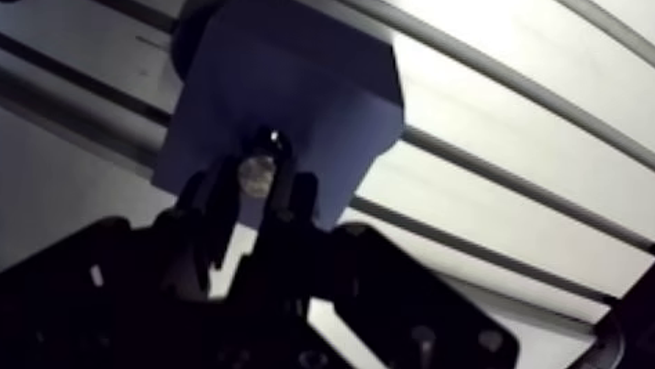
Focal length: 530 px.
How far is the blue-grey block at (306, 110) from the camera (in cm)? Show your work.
Real size: about 7.7 cm
Edges: (184, 82), (401, 132)
Size in pixels = sqrt((401 - 184)^2 + (132 - 82)^2) = 223 px
Distance from the camera = focal length * real size / size in pixels = 530 * 7.7 / 223 = 18.3 cm
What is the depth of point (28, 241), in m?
0.296
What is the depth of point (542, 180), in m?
0.279
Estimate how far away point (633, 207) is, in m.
0.287
